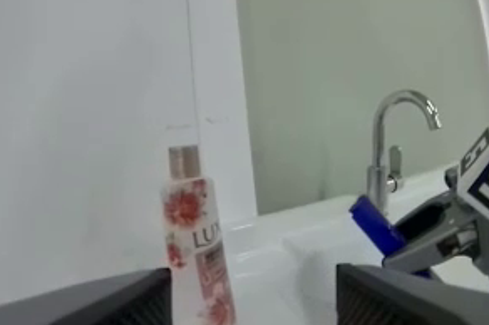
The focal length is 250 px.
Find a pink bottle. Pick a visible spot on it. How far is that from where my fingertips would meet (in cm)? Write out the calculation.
Where the fingertips would meet: pixel (270, 261), depth ~ 11.0 cm
Pink bottle: pixel (196, 250), depth ~ 22.4 cm
Forward = object depth - fingertip depth = 22.4 - 11.0 = 11.4 cm
Right of the fingertips ~ -6.1 cm
Down from the fingertips ~ 4.5 cm
Distance = sqrt(forward**2 + right**2 + down**2) = sqrt(11.4**2 + (-6.1)**2 + 4.5**2) = 13.7 cm
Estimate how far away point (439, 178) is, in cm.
66.3
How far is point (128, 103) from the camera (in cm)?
40.4
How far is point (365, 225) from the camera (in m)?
0.274
